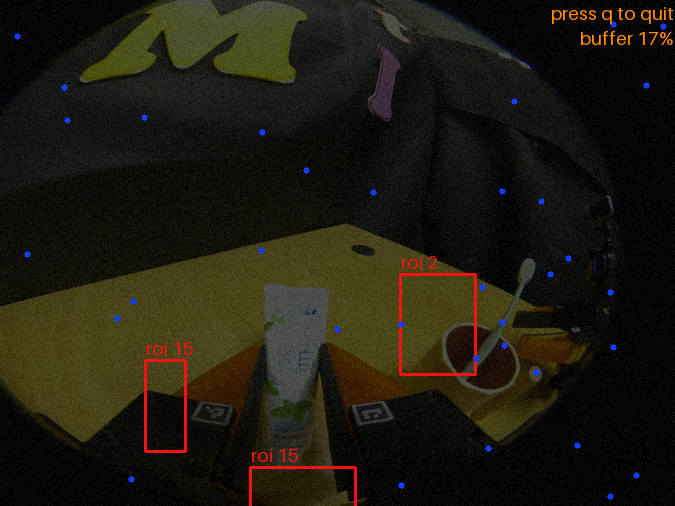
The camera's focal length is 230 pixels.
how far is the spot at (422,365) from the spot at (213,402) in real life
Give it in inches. 5.2 in.
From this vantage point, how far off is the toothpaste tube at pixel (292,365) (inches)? 4.9 in.
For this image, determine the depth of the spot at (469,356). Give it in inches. 5.9 in.
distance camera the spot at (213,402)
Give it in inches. 2.5 in.
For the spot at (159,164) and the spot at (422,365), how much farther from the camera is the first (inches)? 2.5 in.
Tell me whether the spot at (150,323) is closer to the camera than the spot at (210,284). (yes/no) Yes.
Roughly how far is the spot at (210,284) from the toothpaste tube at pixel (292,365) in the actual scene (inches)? 8.3 in.
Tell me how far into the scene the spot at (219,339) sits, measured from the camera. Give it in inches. 7.6 in.
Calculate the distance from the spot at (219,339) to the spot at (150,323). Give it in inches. 3.4 in.
